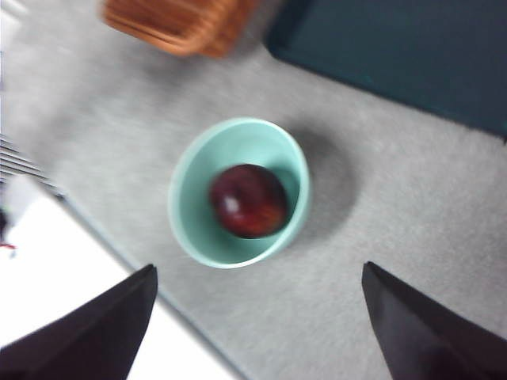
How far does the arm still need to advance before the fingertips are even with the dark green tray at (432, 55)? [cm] 20.3
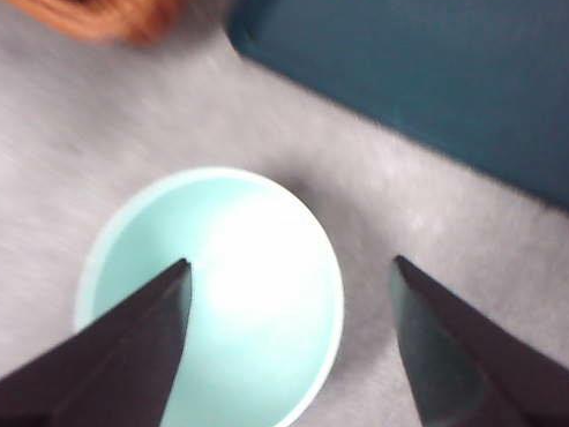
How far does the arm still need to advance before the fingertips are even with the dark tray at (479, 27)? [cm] 20.1
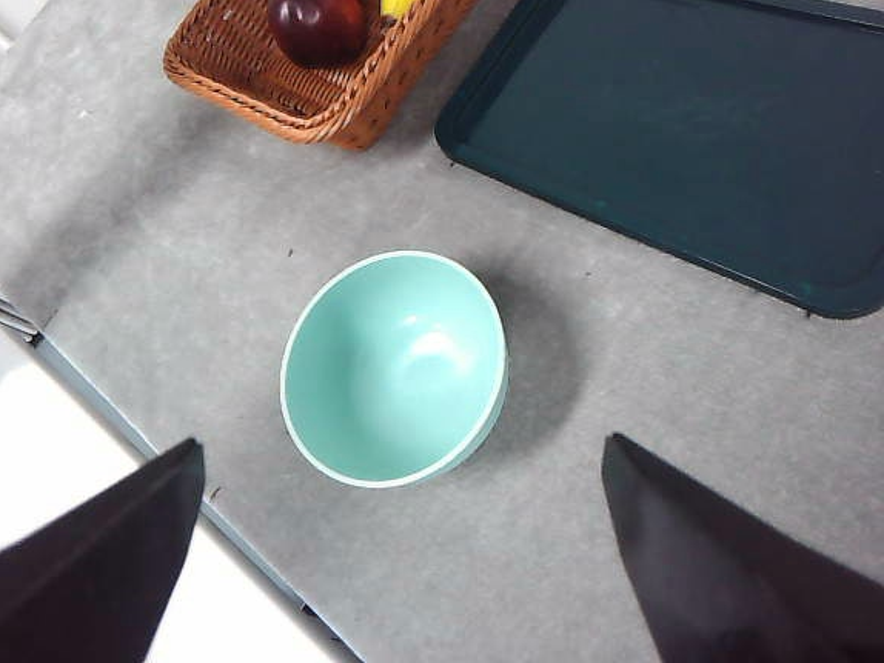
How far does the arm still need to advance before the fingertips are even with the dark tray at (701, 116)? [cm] 28.2
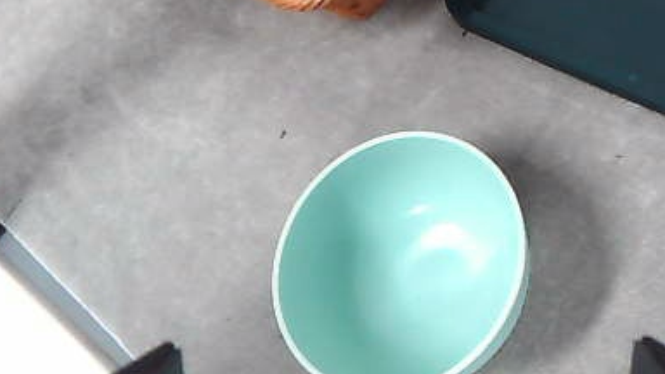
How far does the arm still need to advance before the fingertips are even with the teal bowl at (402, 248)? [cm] 23.7
